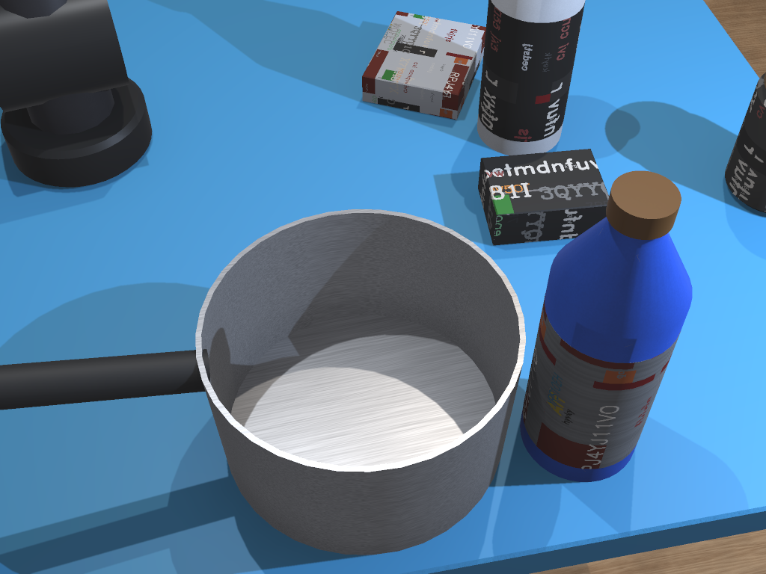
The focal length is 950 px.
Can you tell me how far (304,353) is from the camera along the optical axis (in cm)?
59.1

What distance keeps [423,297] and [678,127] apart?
0.28m

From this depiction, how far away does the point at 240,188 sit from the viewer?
0.69 meters

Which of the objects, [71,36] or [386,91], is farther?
[386,91]

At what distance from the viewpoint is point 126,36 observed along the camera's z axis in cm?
81.3

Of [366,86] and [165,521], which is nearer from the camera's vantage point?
[165,521]

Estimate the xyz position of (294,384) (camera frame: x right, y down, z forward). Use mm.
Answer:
(-54, 59, 576)

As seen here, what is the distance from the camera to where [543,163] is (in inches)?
26.09

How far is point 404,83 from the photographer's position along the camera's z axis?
0.73 metres

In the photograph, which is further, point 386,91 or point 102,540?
point 386,91

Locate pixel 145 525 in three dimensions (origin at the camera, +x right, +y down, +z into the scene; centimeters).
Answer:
(-13.1, 13.1, 52.1)

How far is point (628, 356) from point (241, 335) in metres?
0.23

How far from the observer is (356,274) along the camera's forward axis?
58.2cm

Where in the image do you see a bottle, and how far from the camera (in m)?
(607, 333), 0.435 m

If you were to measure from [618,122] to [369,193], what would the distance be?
20.8 cm

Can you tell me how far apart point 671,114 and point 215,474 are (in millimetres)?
451

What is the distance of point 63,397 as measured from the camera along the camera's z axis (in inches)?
18.05

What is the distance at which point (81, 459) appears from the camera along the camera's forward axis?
0.55 meters
